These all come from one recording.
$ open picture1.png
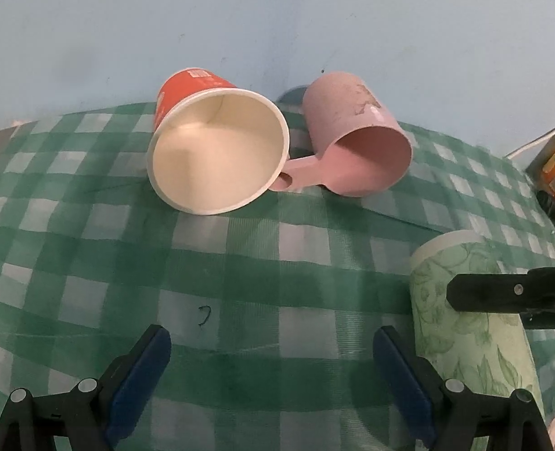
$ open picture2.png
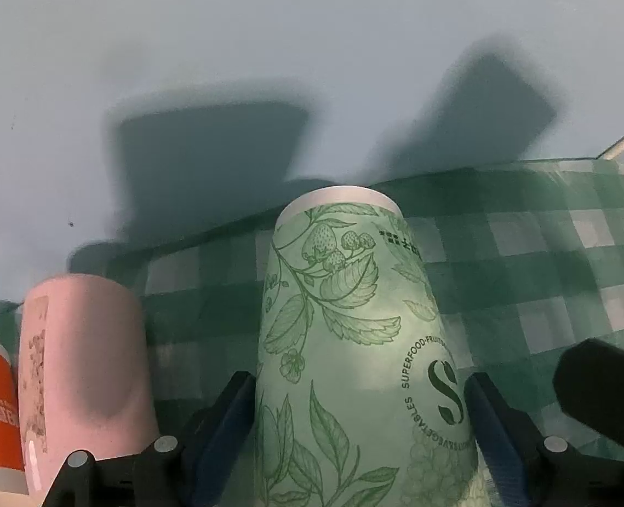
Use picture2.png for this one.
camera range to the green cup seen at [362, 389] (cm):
8.0
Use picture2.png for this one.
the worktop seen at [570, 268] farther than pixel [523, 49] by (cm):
4.6
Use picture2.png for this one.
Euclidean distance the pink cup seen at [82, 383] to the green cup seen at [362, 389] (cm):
10.6
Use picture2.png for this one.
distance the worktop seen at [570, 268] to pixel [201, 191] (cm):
21.5
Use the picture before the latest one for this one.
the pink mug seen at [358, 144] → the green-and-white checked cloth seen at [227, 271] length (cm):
15.6
